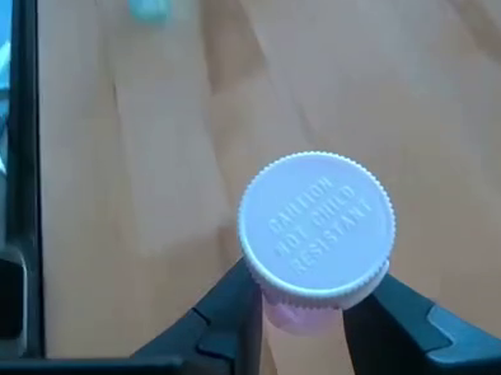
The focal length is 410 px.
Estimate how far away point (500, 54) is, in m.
0.16
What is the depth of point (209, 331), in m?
0.07
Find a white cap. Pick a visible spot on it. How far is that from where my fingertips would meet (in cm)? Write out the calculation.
Where the fingertips would meet: at (304, 272), depth ≈ 10.9 cm
White cap: at (317, 231), depth ≈ 6.7 cm
Forward = object depth - fingertip depth = 6.7 - 10.9 = -4.2 cm
Right of the fingertips ≈ -0.2 cm
Down from the fingertips ≈ -1.4 cm
Straight-line distance = √(forward² + right² + down²) = √((-4.2)² + (-0.2)² + (-1.4)²) = 4.4 cm
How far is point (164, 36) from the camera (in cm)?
23.1
